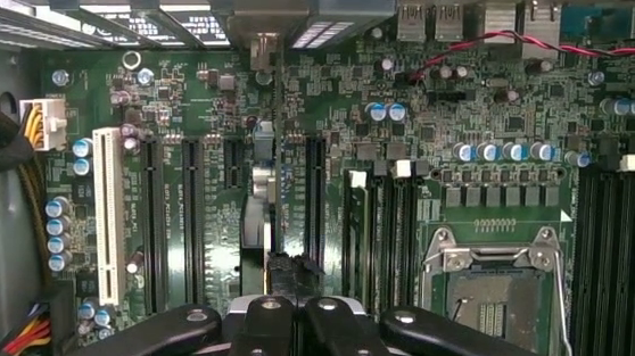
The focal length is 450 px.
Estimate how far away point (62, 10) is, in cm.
11.5
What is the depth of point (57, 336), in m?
0.209
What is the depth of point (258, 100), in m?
0.225
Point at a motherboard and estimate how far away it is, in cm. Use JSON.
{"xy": [413, 164], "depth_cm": 21.5}
